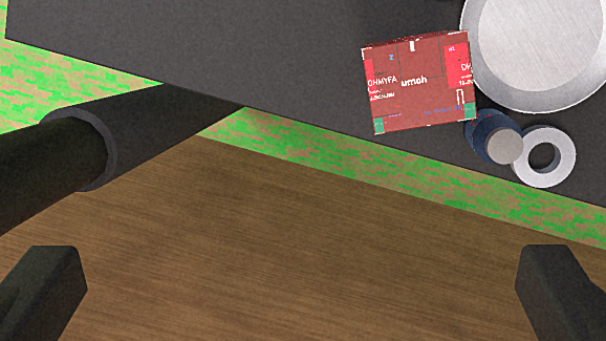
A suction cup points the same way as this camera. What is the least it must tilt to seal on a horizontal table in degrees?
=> 15
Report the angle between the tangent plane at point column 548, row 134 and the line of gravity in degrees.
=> 90
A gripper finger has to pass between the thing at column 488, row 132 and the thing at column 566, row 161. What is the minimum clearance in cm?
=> 1.1
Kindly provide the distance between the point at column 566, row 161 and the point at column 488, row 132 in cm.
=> 11.9
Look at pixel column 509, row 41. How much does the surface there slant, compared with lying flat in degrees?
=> 0
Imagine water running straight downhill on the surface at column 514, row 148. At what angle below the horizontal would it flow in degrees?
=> 0
